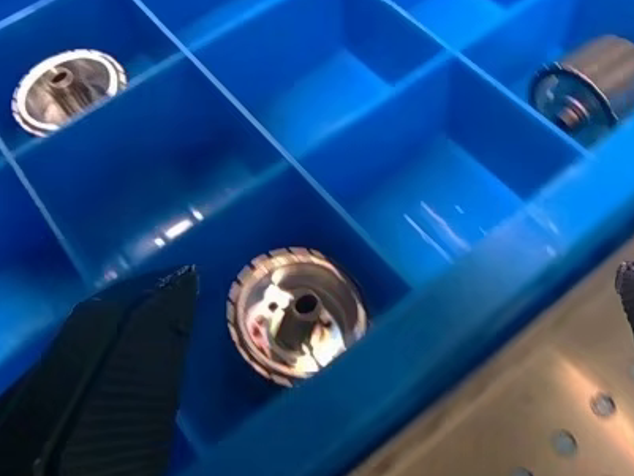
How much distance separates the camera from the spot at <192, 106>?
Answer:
It's about 20cm away.
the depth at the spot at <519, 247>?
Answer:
13cm, roughly.
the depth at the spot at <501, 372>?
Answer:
18cm from the camera.
